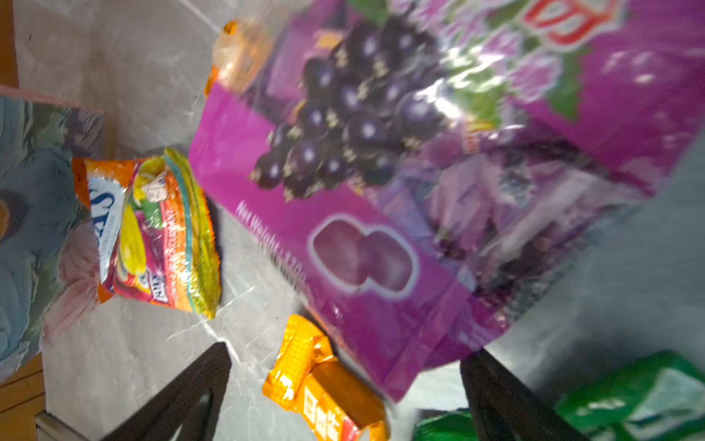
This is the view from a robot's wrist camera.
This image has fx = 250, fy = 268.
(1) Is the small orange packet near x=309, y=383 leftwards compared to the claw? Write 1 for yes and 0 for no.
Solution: 1
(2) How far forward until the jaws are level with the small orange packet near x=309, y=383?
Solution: Still 29 millimeters.
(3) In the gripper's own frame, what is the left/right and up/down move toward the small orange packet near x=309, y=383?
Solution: The gripper should go 22 millimeters to the left and 64 millimeters down.
